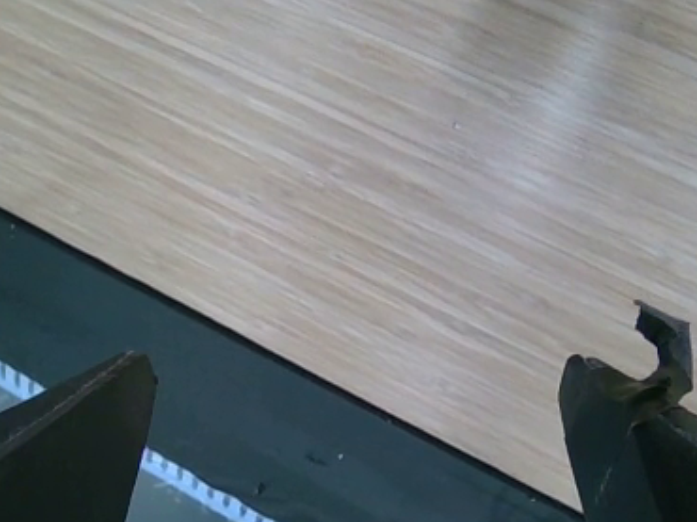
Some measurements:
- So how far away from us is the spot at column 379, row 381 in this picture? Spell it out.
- Thirty-six centimetres.
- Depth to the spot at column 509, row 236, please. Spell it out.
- Thirty centimetres.
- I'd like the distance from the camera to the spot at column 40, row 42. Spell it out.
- Thirty-five centimetres.
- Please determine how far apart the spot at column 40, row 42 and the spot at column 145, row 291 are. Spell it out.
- Thirteen centimetres.
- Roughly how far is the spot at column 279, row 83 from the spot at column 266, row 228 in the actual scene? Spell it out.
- Seven centimetres.
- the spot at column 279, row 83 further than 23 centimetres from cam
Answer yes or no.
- Yes.
